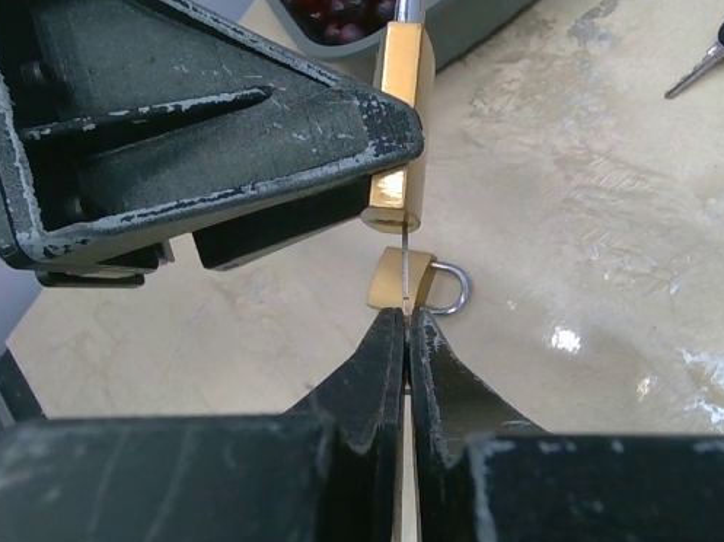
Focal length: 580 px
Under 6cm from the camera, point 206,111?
No
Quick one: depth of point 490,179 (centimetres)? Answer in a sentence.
The estimated depth of point 490,179 from the camera is 32.3cm.
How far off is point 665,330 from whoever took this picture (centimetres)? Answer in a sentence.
The distance from the camera to point 665,330 is 24.2cm.
